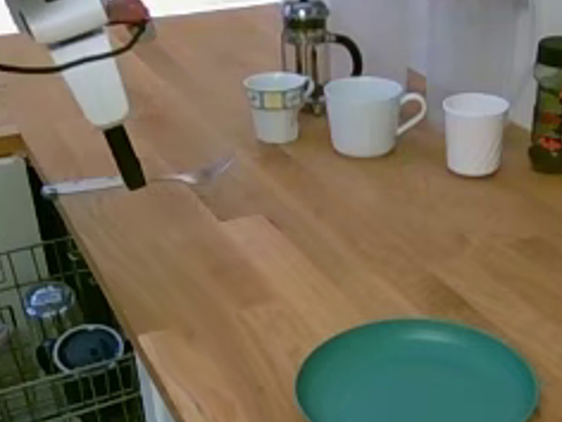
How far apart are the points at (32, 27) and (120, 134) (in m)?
0.153
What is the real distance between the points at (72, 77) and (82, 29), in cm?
4.0
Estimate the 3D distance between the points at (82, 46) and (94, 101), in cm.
4.6
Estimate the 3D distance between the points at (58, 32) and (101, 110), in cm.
7.1
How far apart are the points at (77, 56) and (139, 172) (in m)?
0.173
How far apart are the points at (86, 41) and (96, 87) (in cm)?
3.7
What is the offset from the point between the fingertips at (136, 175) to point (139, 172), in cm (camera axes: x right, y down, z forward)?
0.6, 0.0, -1.2
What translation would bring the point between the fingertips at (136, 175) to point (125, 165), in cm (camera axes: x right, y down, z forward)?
-0.5, -0.5, -2.4
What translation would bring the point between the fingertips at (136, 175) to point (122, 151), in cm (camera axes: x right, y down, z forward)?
-0.4, -1.7, -3.6
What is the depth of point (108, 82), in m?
0.792
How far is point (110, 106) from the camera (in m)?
0.802
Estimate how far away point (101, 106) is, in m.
0.799
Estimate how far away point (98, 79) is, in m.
0.789
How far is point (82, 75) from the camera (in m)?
0.783
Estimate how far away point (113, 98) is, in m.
0.800
